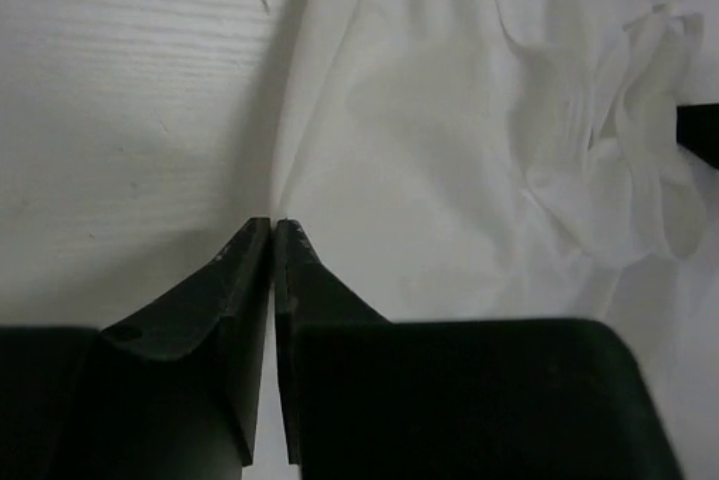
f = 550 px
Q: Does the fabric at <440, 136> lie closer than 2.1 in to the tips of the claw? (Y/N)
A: N
